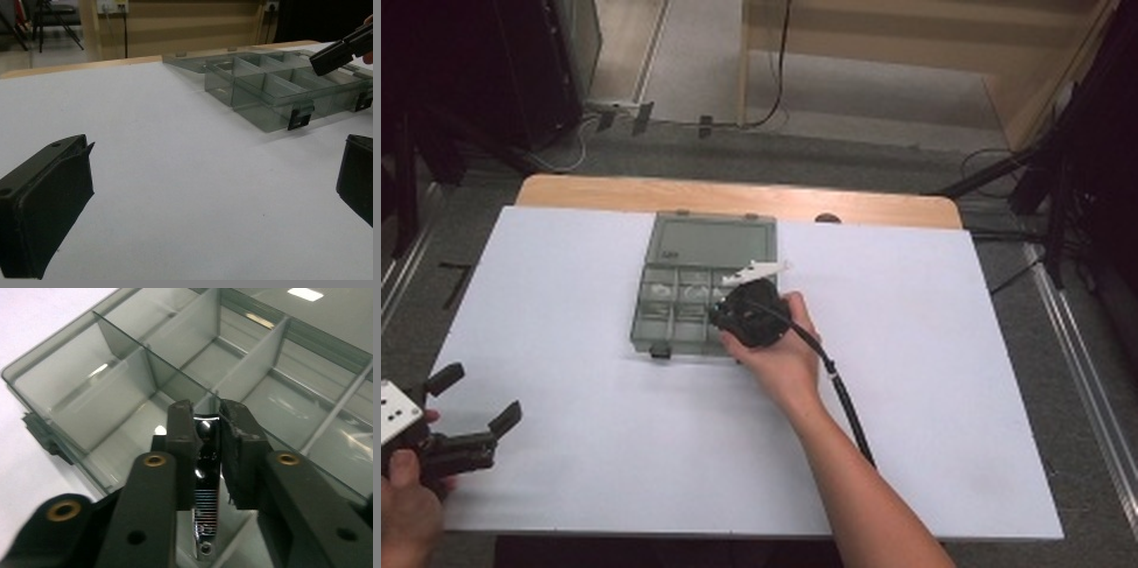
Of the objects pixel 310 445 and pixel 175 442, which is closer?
pixel 175 442

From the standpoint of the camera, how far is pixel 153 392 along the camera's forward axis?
16.8 centimetres

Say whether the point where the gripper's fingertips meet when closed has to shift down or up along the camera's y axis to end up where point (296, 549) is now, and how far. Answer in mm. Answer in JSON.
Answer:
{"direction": "down", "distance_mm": 20}

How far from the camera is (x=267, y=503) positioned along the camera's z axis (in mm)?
74

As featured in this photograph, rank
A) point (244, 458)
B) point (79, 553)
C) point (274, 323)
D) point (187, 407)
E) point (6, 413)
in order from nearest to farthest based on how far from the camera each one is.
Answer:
1. point (79, 553)
2. point (244, 458)
3. point (187, 407)
4. point (274, 323)
5. point (6, 413)

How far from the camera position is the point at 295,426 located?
0.499ft

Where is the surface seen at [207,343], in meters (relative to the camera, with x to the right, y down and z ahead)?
(0.016, -0.061, 0.184)

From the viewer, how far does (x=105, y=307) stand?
0.158 meters

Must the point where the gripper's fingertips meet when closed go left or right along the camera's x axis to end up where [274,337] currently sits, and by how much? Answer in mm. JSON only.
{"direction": "right", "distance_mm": 39}

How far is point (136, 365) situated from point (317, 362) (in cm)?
12.1

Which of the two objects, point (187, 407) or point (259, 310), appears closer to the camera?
point (187, 407)

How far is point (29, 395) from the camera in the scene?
0.151 m

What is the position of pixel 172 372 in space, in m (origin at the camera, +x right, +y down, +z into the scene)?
(-0.008, -0.029, 0.133)

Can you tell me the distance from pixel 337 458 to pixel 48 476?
16.8 cm

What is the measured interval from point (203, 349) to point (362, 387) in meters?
0.107

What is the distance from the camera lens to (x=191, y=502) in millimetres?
82

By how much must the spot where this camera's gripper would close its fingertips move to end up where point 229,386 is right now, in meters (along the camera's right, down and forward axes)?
(0.013, -0.028, 0.017)

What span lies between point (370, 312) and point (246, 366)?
133 millimetres

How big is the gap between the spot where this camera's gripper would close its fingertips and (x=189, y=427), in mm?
28

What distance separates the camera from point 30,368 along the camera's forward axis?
0.142 meters

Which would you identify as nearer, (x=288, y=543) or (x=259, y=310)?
(x=288, y=543)

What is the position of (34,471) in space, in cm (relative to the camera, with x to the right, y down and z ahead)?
(-9.3, 2.7, 15.4)

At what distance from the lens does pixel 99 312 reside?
157mm

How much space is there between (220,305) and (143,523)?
152 mm

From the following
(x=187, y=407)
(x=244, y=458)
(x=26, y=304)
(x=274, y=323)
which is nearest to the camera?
(x=244, y=458)

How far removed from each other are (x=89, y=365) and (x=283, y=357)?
0.134 metres

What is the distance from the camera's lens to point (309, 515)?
0.052 metres
